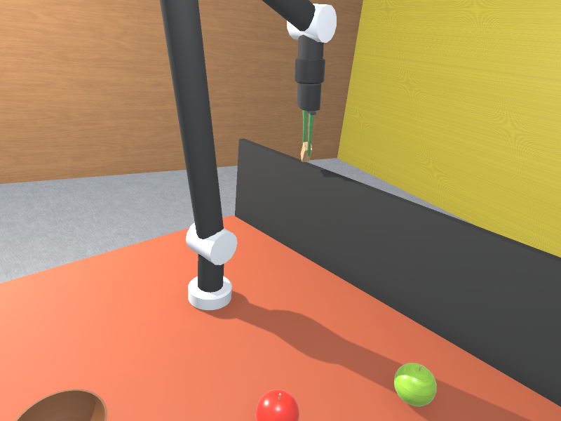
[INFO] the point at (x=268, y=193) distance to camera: 1127mm.
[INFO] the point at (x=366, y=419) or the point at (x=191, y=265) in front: The point at (x=366, y=419).
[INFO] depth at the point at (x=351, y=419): 611mm.
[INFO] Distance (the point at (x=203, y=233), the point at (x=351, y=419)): 413mm.
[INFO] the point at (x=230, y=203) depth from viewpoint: 2901mm.
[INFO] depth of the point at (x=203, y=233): 751mm.
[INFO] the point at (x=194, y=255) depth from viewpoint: 1002mm.
